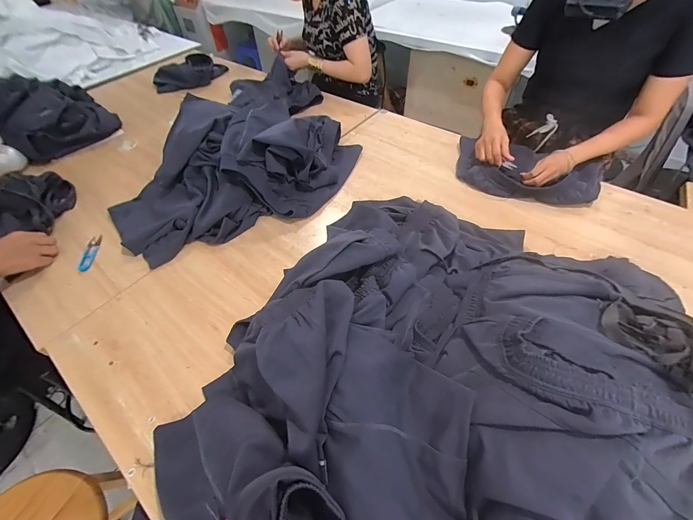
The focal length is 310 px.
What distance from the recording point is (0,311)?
2.146 ft

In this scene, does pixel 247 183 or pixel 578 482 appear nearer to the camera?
pixel 578 482

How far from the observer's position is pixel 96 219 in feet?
2.85

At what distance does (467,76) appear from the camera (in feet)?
5.78

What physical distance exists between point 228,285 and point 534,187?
790mm

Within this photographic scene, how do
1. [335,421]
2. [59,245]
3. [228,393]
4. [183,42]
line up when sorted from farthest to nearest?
[183,42] → [59,245] → [228,393] → [335,421]

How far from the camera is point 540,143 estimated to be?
96.3 centimetres

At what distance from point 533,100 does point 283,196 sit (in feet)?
2.68

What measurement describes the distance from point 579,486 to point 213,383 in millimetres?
525

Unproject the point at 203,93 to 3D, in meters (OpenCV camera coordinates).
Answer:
(-0.623, -0.723, 1.343)

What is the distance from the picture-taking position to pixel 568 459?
32.4 centimetres

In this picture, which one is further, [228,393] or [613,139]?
[613,139]

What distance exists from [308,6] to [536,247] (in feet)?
3.88

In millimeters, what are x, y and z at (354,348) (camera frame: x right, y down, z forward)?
(11, 124, 439)

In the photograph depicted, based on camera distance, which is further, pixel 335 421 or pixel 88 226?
pixel 88 226

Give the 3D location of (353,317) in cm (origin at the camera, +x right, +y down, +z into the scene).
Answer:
(0.9, 8.5, 46.3)

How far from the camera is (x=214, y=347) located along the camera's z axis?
0.60m

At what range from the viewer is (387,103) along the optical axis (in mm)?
2262

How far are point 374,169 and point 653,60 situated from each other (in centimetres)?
70.4

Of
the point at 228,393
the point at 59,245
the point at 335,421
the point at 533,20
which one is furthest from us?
the point at 533,20

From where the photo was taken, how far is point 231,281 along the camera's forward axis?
0.69 metres

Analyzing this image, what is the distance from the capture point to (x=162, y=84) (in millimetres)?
1254

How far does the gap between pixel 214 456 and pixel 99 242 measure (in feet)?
2.09
